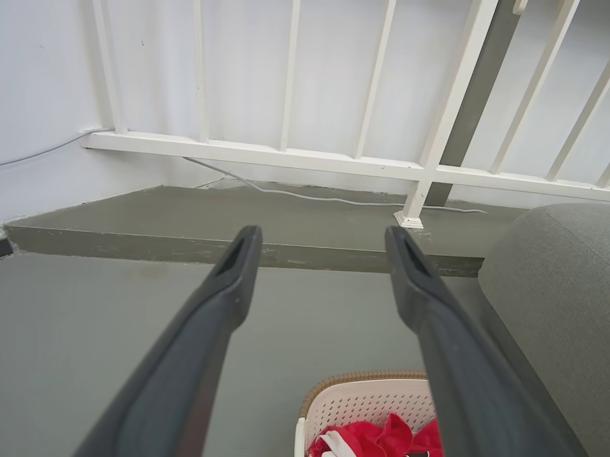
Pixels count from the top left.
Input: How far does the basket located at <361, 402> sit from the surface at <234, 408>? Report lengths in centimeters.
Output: 20.9
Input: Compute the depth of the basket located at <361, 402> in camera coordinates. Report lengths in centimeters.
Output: 46.2
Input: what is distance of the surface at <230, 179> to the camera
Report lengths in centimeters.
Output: 99.7
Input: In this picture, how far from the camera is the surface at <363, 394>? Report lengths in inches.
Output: 17.8
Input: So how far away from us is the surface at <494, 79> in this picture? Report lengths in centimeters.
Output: 86.1
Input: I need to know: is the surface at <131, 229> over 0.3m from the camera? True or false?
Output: true
